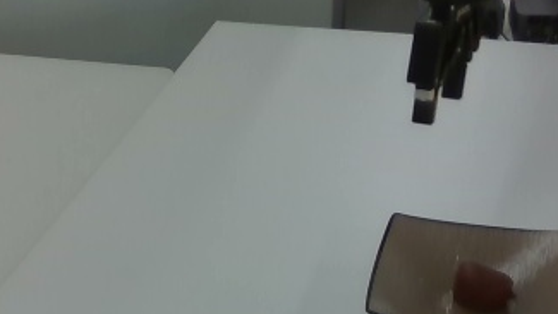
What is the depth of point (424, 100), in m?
1.021
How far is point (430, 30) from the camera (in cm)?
97.6
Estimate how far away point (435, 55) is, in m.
0.980
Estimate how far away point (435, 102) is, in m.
1.021
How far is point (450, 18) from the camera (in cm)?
99.3
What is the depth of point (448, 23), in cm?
99.3
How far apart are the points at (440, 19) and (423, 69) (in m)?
0.049
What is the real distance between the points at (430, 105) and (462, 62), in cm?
10.0
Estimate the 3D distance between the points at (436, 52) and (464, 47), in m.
0.102
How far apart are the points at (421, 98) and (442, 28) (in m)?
0.075
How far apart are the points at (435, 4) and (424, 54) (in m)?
0.052
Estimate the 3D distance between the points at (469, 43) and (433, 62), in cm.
9.5
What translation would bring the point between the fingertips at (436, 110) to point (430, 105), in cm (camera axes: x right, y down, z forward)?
-2.1, 0.5, -5.5
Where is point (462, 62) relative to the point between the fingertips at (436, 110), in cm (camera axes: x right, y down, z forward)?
3.0, -5.2, 1.0
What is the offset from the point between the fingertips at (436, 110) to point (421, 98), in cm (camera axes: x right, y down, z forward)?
-2.9, -0.2, -5.4
